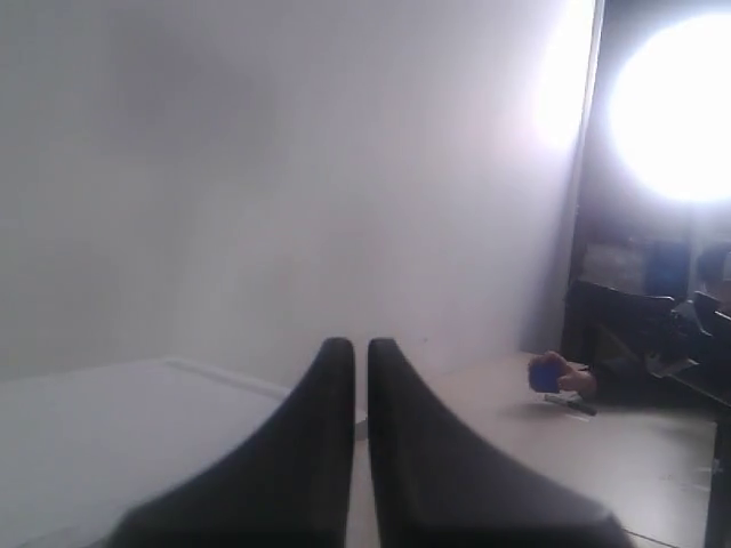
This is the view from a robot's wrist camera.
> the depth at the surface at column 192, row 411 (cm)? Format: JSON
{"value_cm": 44.6}
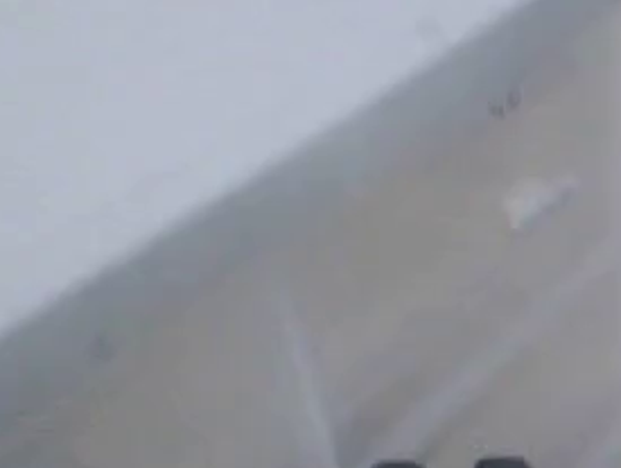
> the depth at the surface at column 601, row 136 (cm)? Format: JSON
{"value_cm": 32.8}
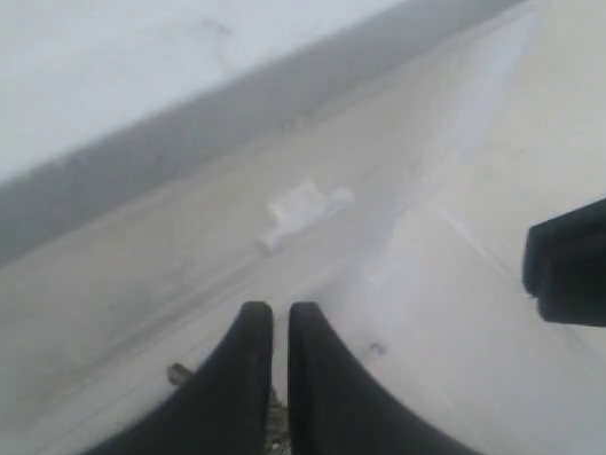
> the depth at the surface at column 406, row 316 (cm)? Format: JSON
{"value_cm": 33.4}
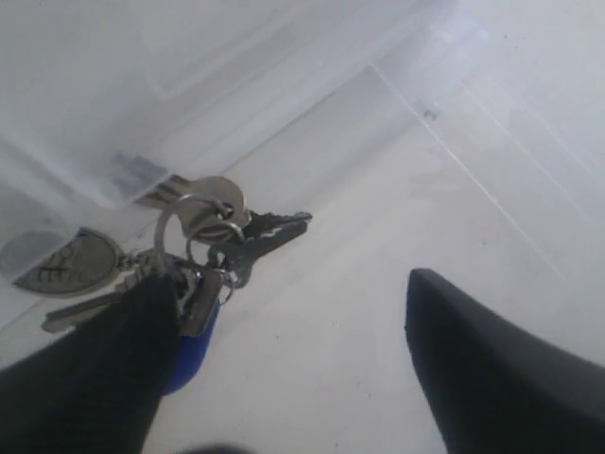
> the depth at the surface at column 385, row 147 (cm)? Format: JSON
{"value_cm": 26.5}
